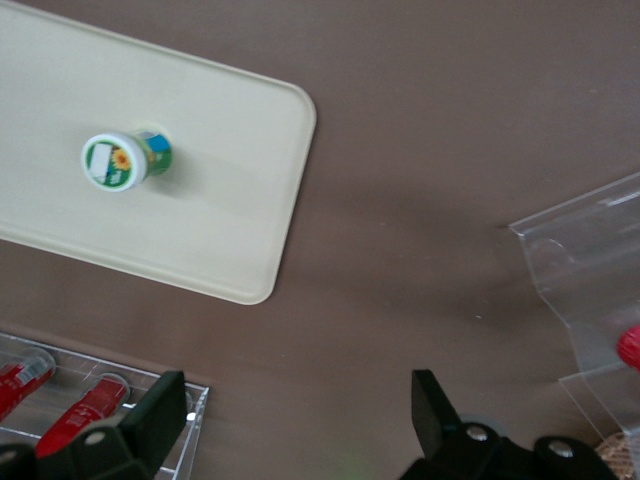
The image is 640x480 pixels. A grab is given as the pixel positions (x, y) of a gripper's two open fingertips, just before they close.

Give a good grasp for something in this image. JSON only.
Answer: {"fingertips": [[111, 120], [141, 194]]}

